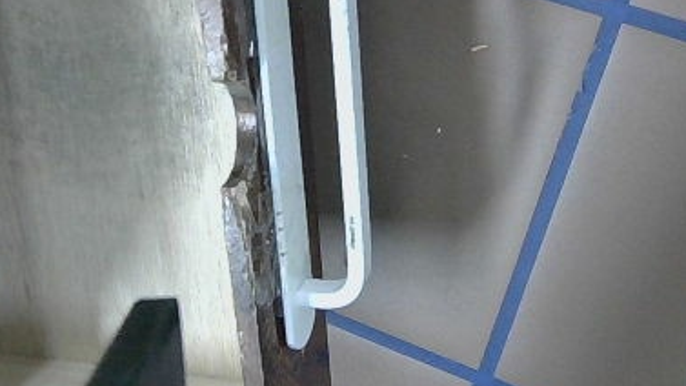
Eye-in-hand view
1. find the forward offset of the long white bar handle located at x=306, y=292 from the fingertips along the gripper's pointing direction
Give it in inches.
Roughly 7 in.
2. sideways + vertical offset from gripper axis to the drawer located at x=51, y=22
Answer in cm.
Aligning the claw with the drawer located at x=51, y=22 in the gripper frame takes 17 cm left and 3 cm up.
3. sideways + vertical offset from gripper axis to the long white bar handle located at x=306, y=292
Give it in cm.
Move the gripper 4 cm left and 8 cm down.
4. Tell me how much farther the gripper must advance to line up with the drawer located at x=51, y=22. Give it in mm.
About 240 mm along the axis.
